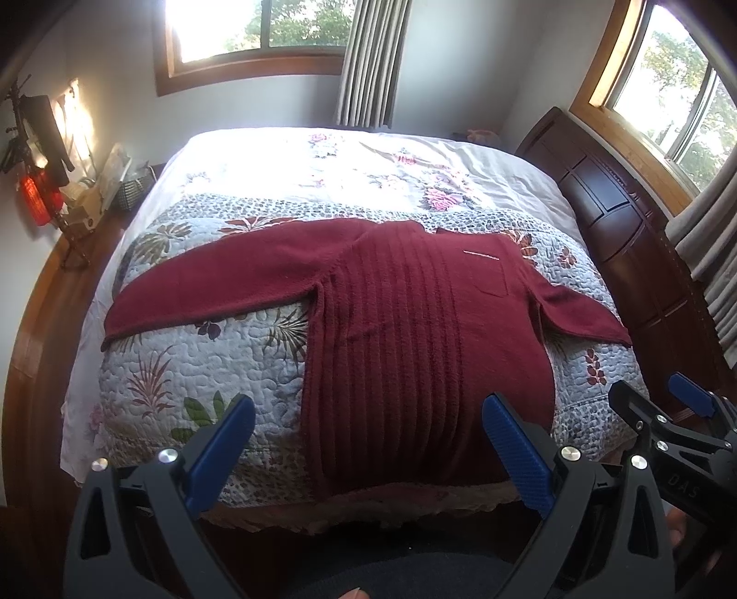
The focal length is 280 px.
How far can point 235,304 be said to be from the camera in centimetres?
40.6

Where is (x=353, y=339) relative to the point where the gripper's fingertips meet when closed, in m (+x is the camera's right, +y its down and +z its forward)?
(-0.022, 0.003, 0.278)

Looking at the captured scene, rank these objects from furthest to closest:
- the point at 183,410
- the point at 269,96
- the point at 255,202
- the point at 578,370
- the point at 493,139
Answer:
the point at 493,139 → the point at 269,96 → the point at 255,202 → the point at 578,370 → the point at 183,410

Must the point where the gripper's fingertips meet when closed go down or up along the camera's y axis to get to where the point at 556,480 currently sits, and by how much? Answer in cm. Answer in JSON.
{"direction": "down", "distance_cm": 1.9}

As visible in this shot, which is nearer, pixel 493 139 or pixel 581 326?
pixel 581 326

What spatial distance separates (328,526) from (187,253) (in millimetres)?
699

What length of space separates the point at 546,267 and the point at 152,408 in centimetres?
89.9

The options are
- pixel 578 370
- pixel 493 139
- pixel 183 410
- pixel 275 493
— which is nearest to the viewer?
pixel 183 410

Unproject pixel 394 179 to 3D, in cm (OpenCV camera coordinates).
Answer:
(10.1, -53.6, 103.6)

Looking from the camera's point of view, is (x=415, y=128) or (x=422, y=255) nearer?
(x=422, y=255)

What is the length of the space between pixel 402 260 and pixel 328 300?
0.15 meters

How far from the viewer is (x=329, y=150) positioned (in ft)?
3.55

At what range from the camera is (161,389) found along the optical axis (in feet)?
1.04

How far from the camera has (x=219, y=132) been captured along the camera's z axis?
1125mm

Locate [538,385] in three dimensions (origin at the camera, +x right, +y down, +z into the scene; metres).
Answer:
(0.308, 0.130, 0.437)

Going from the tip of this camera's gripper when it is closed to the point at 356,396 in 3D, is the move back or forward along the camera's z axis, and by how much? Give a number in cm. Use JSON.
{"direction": "forward", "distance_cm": 24.8}

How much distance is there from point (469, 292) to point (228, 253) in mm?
424

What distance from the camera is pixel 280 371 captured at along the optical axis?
397mm

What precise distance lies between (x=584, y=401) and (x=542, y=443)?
626 mm

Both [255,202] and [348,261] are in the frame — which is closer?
[348,261]

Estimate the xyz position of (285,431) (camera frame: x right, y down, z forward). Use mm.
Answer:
(-119, 169, 371)

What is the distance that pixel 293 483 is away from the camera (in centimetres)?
38.4

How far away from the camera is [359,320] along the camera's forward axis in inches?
16.58

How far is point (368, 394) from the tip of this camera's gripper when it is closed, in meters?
0.26

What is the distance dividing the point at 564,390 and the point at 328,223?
64.4 centimetres

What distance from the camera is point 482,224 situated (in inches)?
27.08

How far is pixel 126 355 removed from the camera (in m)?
0.32
